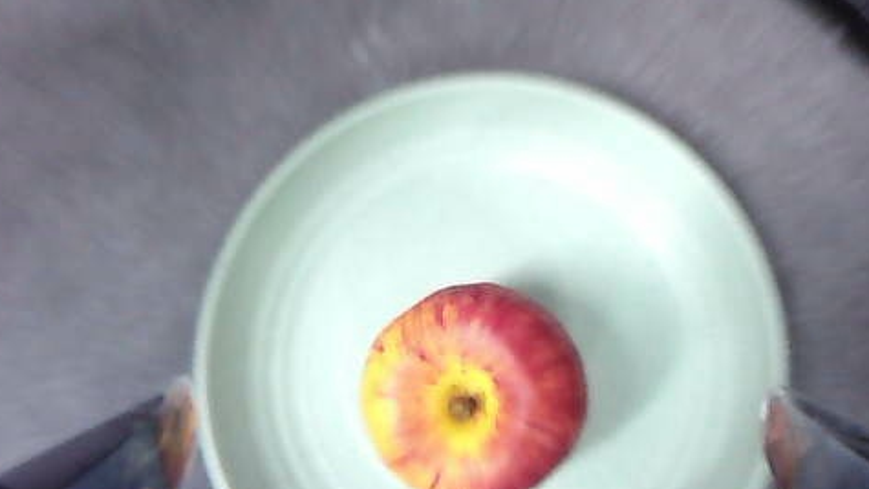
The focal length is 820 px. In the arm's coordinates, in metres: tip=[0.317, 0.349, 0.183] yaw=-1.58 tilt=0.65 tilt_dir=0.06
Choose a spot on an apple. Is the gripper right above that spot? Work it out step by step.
Apple: at (476, 392)
Going straight down, the gripper lands at: (497, 441)
Error right in the image ≈ -0.006 m
Error up in the image ≈ 0.013 m
Image right, in the arm's axes = (cos(yaw), sin(yaw)) = (cos(-1.58), sin(-1.58)) = (-0.009, -1.000)
Image up, in the arm's axes = (-sin(yaw), cos(yaw)) = (1.000, -0.009)
Move = error right · image right + error up · image up = -0.006 · (-0.009, -1.000) + 0.013 · (1.000, -0.009) = (0.013, 0.006) m
New position = tip + move = (0.317, 0.349) + (0.013, 0.006) = (0.330, 0.355) m
Length of the move = √(0.013² + 0.006²) = 0.014 m
Lined up (within 0.02 m)? 0.014 < 0.02, so yes
